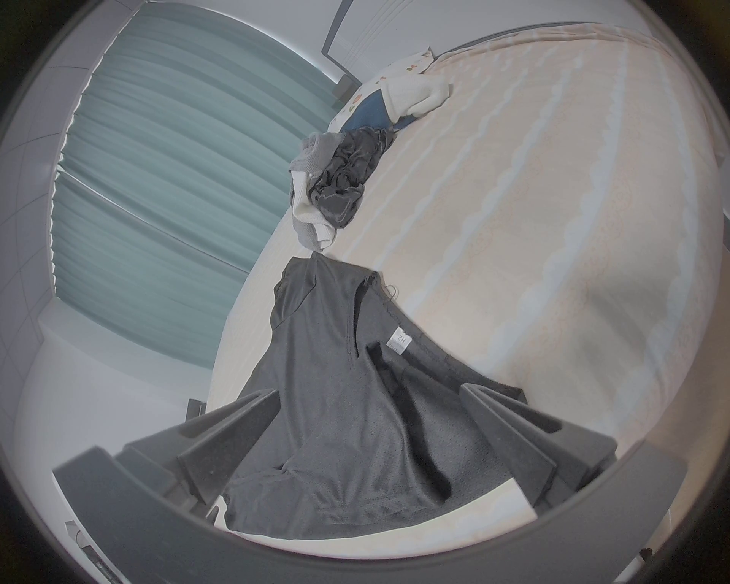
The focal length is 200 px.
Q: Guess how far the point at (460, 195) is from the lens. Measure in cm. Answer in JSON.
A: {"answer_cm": 17.3}
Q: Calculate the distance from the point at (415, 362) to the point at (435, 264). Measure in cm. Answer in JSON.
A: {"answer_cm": 8.5}
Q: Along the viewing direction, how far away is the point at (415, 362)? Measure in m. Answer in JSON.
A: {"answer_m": 0.139}
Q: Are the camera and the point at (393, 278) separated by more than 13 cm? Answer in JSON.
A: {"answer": true}
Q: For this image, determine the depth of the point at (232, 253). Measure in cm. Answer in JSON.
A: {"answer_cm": 148.8}
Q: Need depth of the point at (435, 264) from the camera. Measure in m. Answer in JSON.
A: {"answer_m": 0.167}
